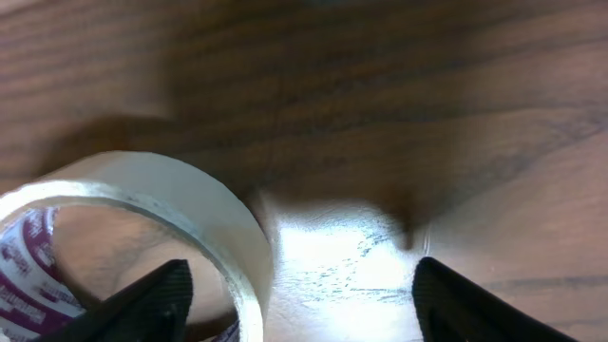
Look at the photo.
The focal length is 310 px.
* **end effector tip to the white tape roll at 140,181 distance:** 5.4 centimetres.
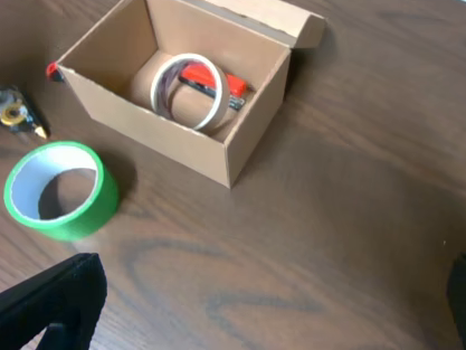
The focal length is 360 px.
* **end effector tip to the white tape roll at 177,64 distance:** 36.3 centimetres.
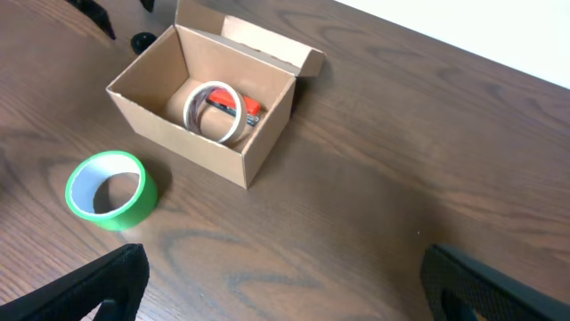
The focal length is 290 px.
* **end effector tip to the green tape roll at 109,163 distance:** 35.6 centimetres.
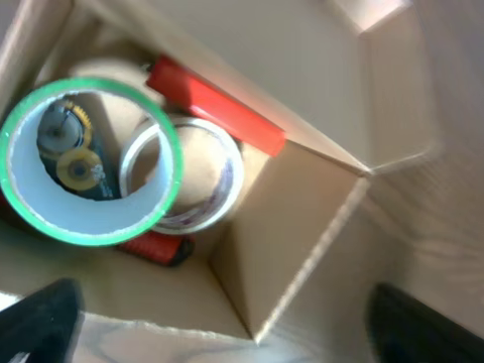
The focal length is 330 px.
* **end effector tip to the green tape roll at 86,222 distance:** 11.5 centimetres.
